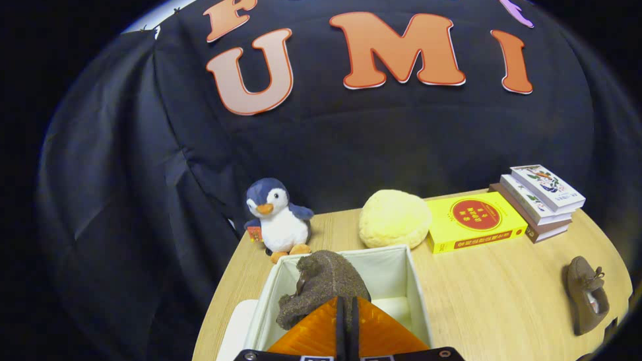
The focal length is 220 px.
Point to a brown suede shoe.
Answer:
(585, 303)

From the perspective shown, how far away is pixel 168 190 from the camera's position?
2.237 feet

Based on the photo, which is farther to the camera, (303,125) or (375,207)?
(303,125)

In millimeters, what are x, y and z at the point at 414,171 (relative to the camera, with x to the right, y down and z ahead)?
(293, -38, 640)

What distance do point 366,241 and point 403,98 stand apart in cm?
45.3

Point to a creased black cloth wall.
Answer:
[138,182]

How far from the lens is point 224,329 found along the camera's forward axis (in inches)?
12.00

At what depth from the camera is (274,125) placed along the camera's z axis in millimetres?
662

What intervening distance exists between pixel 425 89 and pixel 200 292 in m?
1.163

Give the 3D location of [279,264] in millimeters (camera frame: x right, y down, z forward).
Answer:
(-62, 135, 286)

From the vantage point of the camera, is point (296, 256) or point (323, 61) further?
point (323, 61)

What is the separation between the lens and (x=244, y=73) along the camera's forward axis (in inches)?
23.00

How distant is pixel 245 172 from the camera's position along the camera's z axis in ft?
2.570

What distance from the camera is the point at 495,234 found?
13.86 inches

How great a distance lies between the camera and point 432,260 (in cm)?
38.0

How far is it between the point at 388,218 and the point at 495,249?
10.96 inches

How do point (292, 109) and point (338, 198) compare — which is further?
point (338, 198)

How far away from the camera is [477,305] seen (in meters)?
0.242

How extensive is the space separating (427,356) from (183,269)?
910 mm

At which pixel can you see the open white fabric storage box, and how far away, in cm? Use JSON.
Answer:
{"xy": [417, 288], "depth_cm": 19.2}
